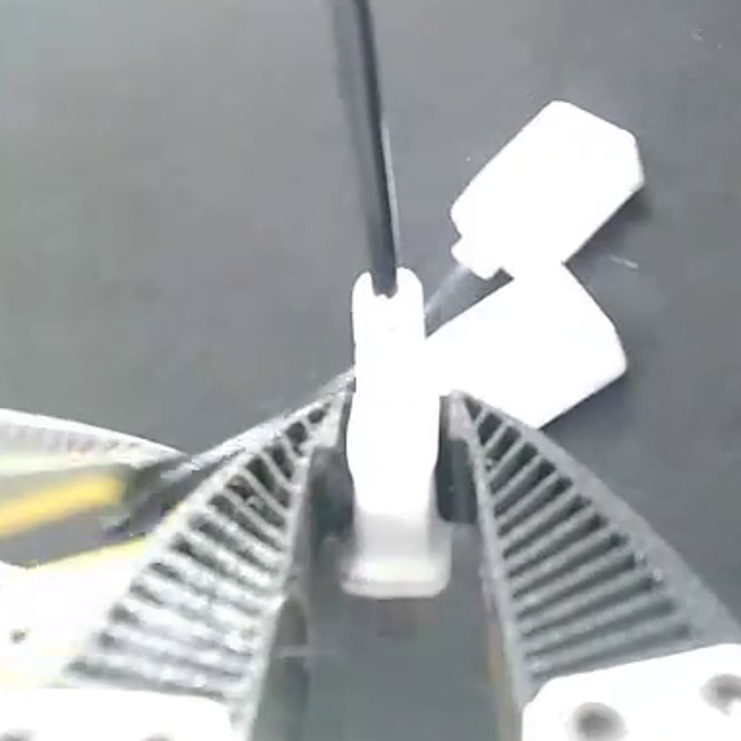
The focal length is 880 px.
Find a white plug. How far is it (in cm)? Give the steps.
Location: (399, 552)
Endpoints: (347, 433), (440, 433)
Apparent span = 440 - 347 = 93 px
Actual span ≈ 1.3 cm
Depth = focal length · actual span / apparent span = 880 · 1.3 / 93 = 12.3 cm
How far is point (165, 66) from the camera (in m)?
0.39
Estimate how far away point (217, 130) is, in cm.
35.1
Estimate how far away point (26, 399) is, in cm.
29.7
